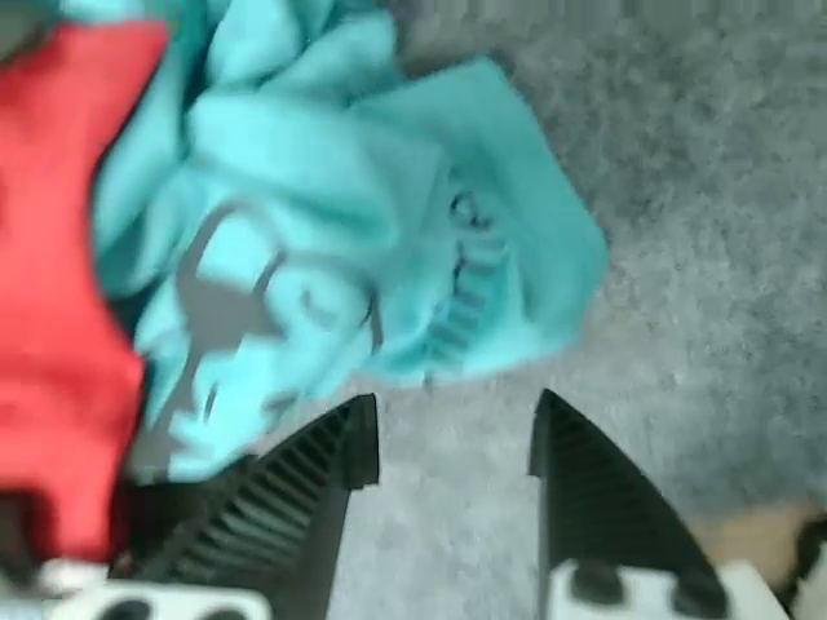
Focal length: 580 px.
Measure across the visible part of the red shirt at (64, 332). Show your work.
Actual span ≈ 13.3 cm
Opposite edges: (48, 559), (86, 26)
Apparent span = √((86 − 48)² + (559 − 26)²) = 534 px
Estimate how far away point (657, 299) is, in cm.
17.4
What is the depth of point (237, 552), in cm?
8.5
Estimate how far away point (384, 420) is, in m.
0.195
